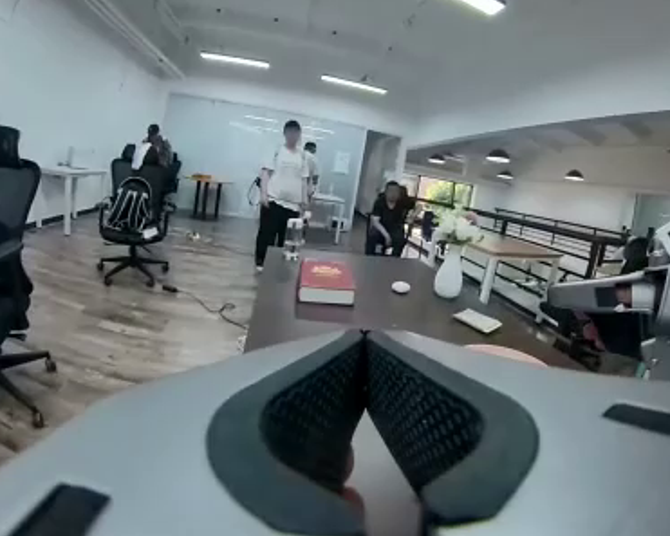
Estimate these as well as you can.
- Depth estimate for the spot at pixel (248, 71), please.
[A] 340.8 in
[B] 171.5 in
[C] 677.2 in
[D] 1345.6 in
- B
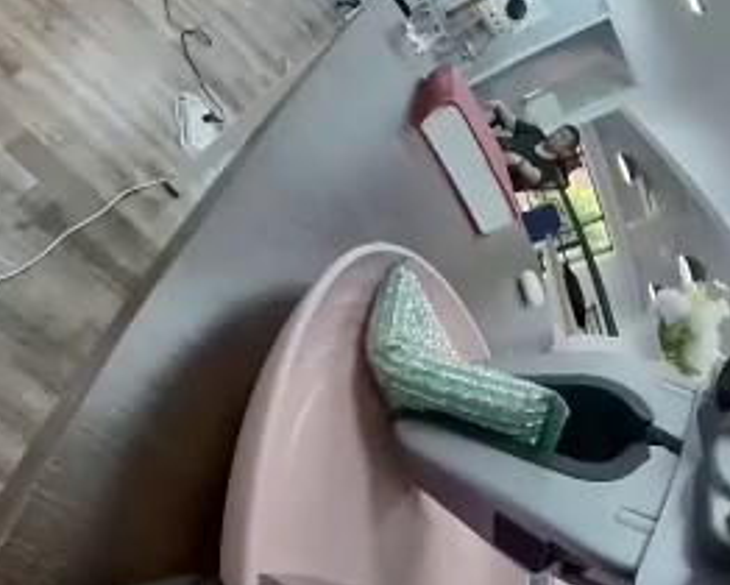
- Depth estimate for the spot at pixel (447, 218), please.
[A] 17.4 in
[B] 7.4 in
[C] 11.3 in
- A
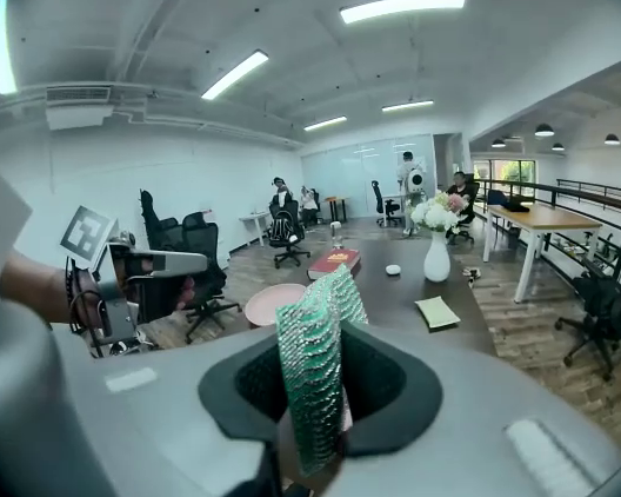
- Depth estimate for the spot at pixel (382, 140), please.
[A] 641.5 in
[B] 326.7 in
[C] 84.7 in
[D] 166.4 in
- D
